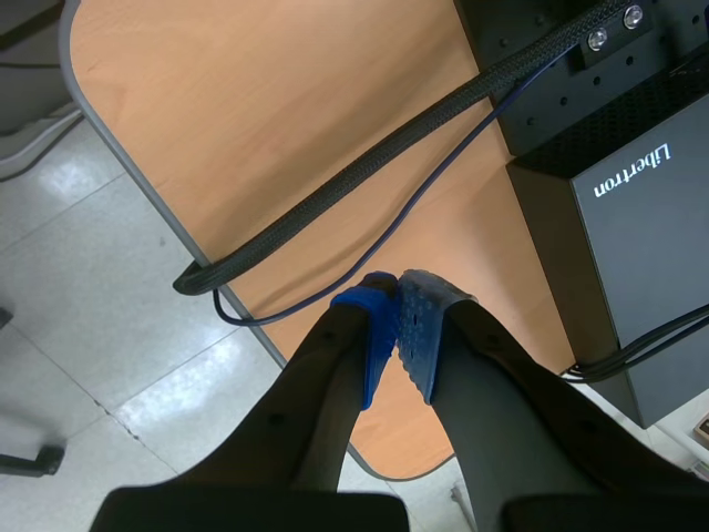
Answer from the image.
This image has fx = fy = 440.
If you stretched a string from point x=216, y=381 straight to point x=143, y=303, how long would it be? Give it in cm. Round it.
Approximately 29 cm.
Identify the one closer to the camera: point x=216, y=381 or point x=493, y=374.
Point x=493, y=374 is in front.
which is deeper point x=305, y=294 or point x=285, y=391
point x=305, y=294
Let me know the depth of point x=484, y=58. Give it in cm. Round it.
I'd say 31 cm.
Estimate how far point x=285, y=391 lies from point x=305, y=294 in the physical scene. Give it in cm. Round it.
That's roughly 27 cm.
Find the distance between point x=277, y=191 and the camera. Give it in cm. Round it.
The camera is 31 cm from point x=277, y=191.
